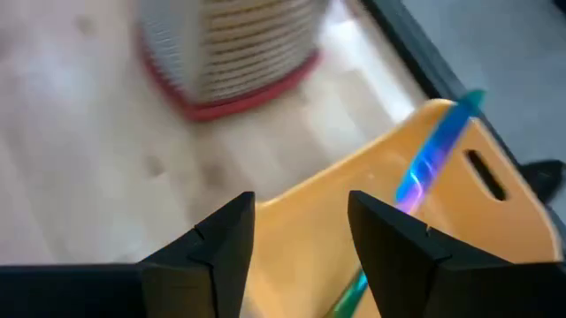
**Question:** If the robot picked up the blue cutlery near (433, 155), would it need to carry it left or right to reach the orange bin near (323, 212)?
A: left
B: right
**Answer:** A

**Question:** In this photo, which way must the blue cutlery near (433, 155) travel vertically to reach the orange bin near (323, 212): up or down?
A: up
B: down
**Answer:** B

